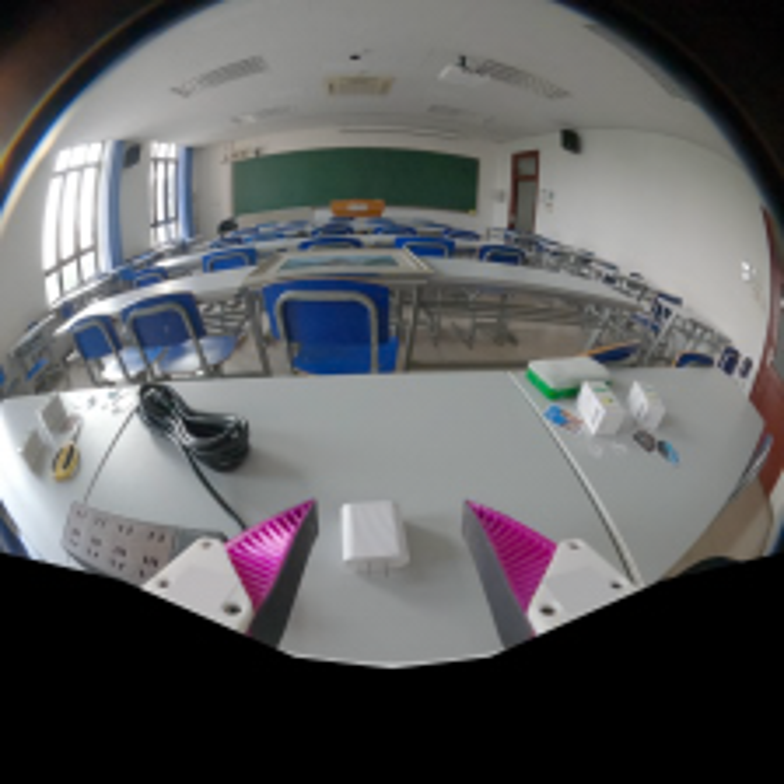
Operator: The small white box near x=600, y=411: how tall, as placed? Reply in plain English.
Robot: The small white box near x=600, y=411 rises 1.8 in from the table.
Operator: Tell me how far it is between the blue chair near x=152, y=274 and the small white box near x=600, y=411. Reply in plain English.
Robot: The actual distance between the blue chair near x=152, y=274 and the small white box near x=600, y=411 is close to 87.5 in.
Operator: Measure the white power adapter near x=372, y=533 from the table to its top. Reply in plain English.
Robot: As it sits, the white power adapter near x=372, y=533 is 1.1 in tall.
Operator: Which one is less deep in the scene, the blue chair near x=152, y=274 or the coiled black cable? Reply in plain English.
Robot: Measured from the camera, the closer of the blue chair near x=152, y=274 and the coiled black cable is the coiled black cable.
